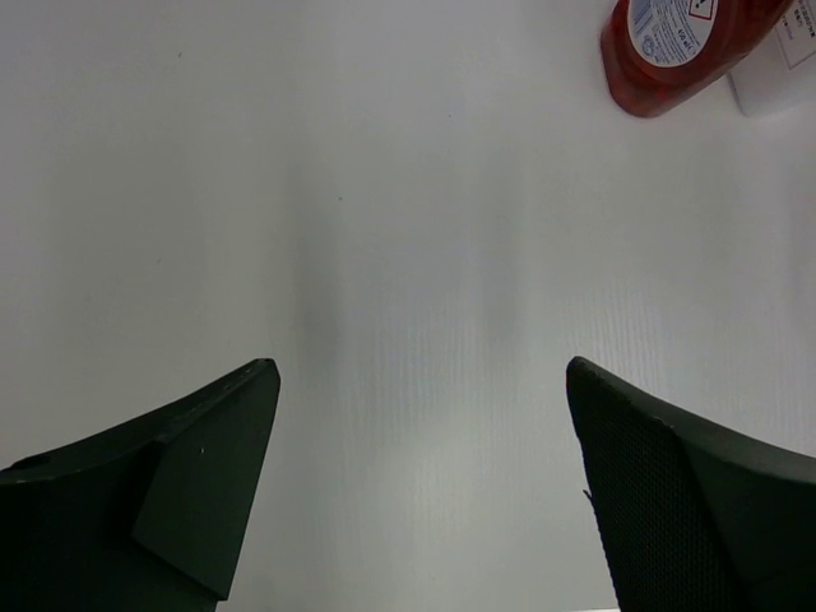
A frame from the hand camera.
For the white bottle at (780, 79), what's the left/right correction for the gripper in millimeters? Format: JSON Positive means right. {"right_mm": 235}
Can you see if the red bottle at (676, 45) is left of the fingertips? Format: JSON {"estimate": false}
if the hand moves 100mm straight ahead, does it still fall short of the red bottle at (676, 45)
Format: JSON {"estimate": true}
